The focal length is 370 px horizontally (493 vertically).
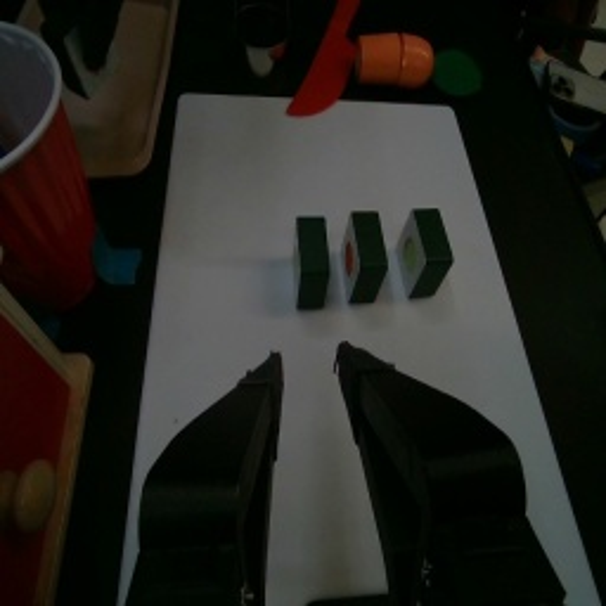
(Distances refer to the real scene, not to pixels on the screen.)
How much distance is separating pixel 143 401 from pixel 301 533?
0.120 m

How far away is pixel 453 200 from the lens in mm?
332

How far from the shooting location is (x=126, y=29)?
1.308 feet

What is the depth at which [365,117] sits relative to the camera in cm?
36.8

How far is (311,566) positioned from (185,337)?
140 millimetres

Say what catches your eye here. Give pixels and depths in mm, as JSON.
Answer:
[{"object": "white board", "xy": [249, 145], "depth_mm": 340}]

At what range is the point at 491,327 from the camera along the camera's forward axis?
28.1 cm

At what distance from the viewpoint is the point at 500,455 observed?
7.3 cm

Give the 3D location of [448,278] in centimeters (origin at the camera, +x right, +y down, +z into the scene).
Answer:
(11.7, -1.6, 29.7)

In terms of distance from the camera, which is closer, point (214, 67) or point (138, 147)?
point (138, 147)

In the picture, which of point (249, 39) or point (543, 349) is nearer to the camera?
point (543, 349)

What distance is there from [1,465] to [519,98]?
0.500 m

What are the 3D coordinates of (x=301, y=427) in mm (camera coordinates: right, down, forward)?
(-2, 61, 241)

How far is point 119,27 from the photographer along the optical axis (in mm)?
399

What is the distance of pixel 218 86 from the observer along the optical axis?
1.220ft

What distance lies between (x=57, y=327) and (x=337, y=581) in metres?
0.224

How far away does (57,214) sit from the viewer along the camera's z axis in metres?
0.208

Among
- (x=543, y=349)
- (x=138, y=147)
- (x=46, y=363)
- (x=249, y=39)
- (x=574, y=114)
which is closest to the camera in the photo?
(x=46, y=363)
